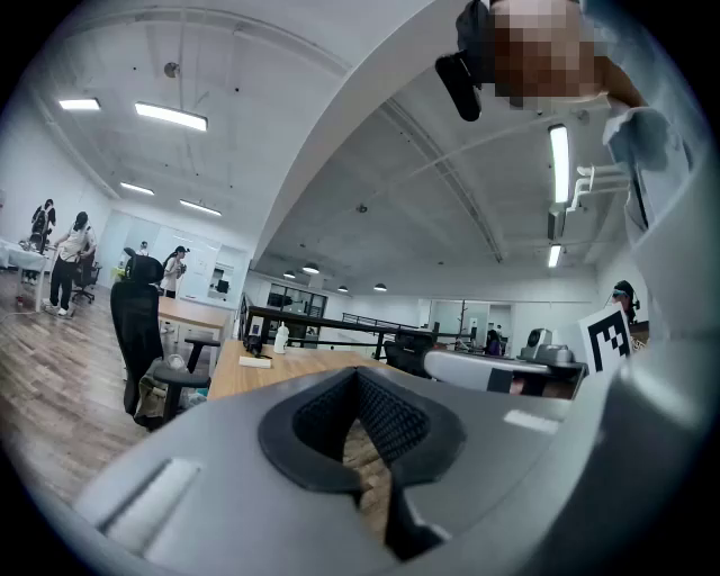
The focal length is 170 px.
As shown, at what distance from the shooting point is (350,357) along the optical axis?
1380 millimetres

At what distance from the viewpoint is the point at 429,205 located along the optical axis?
10.593 feet

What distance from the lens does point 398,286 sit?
20.307 feet

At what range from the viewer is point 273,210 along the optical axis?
197.4cm

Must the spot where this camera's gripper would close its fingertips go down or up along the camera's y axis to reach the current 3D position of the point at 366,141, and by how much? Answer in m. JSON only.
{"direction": "up", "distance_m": 2.194}

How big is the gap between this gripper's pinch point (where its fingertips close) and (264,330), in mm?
1483

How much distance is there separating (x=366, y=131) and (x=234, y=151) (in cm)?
267.7

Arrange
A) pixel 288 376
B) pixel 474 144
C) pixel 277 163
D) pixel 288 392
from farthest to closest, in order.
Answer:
1. pixel 277 163
2. pixel 474 144
3. pixel 288 376
4. pixel 288 392

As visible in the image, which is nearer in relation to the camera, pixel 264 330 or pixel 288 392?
pixel 288 392

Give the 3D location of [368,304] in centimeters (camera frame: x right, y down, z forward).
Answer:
(55.8, 83.9, 653.4)

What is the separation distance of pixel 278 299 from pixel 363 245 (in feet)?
11.874

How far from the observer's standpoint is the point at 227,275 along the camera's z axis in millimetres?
4870

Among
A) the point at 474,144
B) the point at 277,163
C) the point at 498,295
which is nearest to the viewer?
the point at 474,144

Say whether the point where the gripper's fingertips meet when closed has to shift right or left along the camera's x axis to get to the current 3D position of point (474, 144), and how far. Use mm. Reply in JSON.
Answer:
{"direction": "right", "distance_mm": 1528}

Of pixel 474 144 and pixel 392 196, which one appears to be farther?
pixel 392 196

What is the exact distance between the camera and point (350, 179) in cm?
294.8

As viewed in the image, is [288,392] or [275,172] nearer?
[288,392]

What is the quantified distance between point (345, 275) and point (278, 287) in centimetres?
259.4

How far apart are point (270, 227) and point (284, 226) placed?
8.832 ft

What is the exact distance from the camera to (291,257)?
6407 millimetres

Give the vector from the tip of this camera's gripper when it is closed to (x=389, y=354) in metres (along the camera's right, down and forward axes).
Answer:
(0.336, 0.643, 1.426)

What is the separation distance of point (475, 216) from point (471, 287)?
9.679 ft

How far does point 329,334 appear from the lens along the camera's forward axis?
289.53 inches

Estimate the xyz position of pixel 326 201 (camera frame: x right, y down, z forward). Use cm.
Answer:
(-62.9, -187.5, 366.6)

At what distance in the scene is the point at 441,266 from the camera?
577.0cm

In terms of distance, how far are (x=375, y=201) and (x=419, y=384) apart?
3.877 m

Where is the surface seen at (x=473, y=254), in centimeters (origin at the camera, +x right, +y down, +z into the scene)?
(384.8, -91.0, 477.8)
